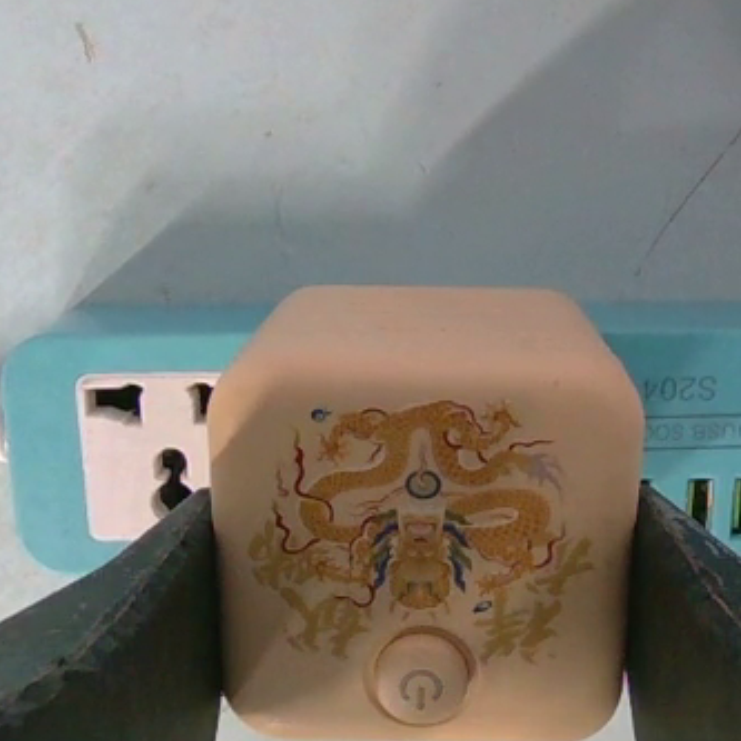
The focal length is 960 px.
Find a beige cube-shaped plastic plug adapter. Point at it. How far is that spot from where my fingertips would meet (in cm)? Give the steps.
Where the fingertips would meet: at (423, 508), depth: about 14.9 cm
Beige cube-shaped plastic plug adapter: at (423, 408), depth: about 12.0 cm
Ahead = object depth - fingertip depth = 12.0 - 14.9 = -2.9 cm
Right of the fingertips: about 0.0 cm
Down from the fingertips: about -1.6 cm
Distance = sqrt(ahead^2 + right^2 + down^2) = sqrt((-2.9)^2 + 0.0^2 + (-1.6)^2) = 3.3 cm
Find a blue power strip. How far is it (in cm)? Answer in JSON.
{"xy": [730, 374], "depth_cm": 18.3}
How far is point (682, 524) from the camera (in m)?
0.12
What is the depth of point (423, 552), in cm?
12.4
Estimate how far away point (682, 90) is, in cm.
19.8
